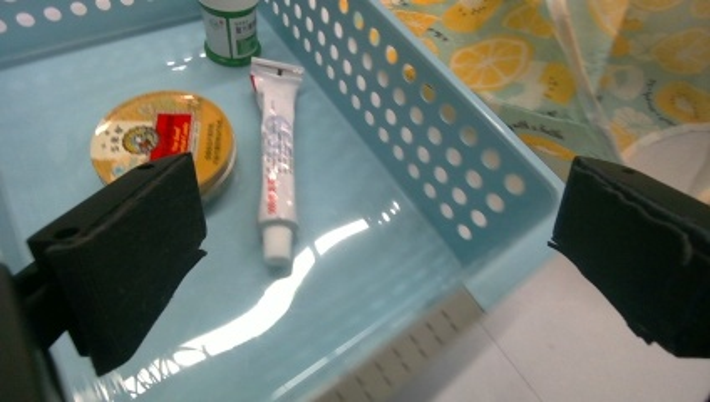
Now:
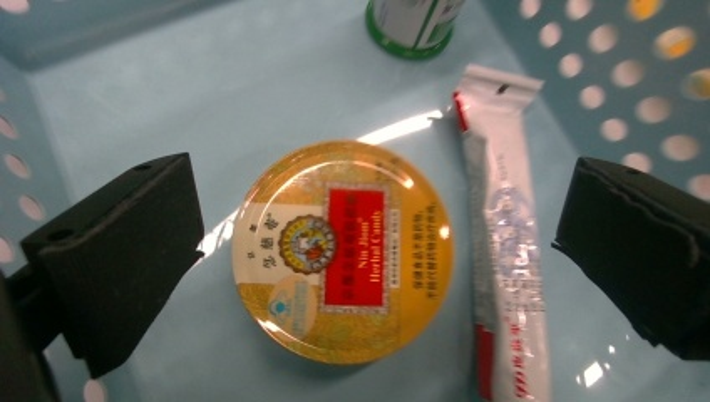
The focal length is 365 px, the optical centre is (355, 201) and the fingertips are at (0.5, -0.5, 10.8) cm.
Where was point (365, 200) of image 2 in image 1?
[180, 118]
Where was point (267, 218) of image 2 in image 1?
[116, 128]
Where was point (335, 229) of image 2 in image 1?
[159, 133]
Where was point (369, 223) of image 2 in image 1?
[180, 129]
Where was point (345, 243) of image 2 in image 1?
[165, 139]
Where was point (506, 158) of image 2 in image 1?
[276, 102]
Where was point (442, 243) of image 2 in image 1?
[225, 137]
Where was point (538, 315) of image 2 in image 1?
[288, 176]
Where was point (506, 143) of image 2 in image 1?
[278, 96]
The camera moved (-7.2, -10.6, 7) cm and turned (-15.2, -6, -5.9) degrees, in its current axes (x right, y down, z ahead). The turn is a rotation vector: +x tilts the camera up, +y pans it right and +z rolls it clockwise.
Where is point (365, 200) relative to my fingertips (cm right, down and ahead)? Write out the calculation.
Same point in image 1: (180, 118)
Lens distortion: small
Corrected for the turn = (180, 118) rotated by (15.2, 6, 5.9) degrees = (224, -4)
Disparity in y = -4 - 200 = -204 px
Pixels from centre = -4 - 201 = -205 px
Depth = (focal length · move down - pixels from centre · move ahead) / disparity = (365 · (-10.6) - (-205) · 7) / (-204) = (-3869 - (-1435)) / (-204) = -2434 / (-204) = 11.9 cm
Right of the camera = (x - centre x) · depth / focal length = (365 - 355) · 11.9 / 365 = 0.3 cm
Down from the camera = (y - centre y) · depth / focal length = (200 - 201) · 11.9 / 365 = 0.0 cm
From the fingertips = (right, down, depth) - fingertips = (0.3, 0.0, 11.9) - (0.5, -0.5, 10.8) = (-0.2, 0.5, 1.1) cm
Would closing now pinch that exact spot? maybe
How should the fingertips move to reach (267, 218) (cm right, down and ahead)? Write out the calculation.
Same point in image 1: (116, 128)
Lens distortion: small
Corrected for the turn = (116, 128) rotated by (15.2, 6, 5.9) degrees = (161, 3)
Disparity in y = 3 - 218 = -215 px
Pixels from centre = 3 - 201 = -198 px
Depth = (focal length · move down - pixels from centre · move ahead) / disparity = (365 · (-10.6) - (-198) · 7) / (-215) = (-3869 - (-1386)) / (-215) = -2483 / (-215) = 11.5 cm
Right of the camera = (x - centre x) · depth / focal length = (267 - 355) · 11.5 / 365 = -2.8 cm
Down from the camera = (y - centre y) · depth / focal length = (218 - 201) · 11.5 / 365 = 0.5 cm
From the fingertips = (right, down, depth) - fingertips = (-2.8, 0.5, 11.5) - (0.5, -0.5, 10.8) = (-3.3, 1.0, 0.7) cm
Would closing now pinch that exact spot? maybe
